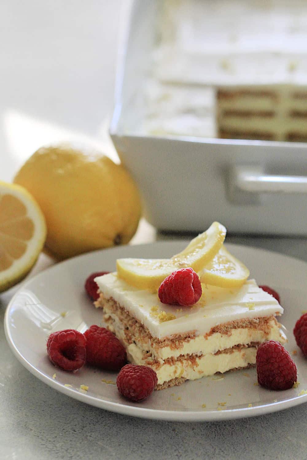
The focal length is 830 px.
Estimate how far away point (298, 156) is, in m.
0.460
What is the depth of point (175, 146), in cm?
46.4
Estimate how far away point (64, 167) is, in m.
0.477
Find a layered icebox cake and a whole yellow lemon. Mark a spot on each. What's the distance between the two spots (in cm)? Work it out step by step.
Layered icebox cake: at (190, 328), depth ≈ 38.0 cm
Whole yellow lemon: at (81, 199), depth ≈ 47.3 cm
Gap in the image plane ≈ 8.5 cm
Depth gap = 47.3 - 38.0 = 9.3 cm
Straight-line distance = √(gap in the image plane² + depth gap²) = √(8.5² + 9.3²) = 12.6 cm
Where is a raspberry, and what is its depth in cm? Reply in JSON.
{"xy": [275, 366], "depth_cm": 36.5}
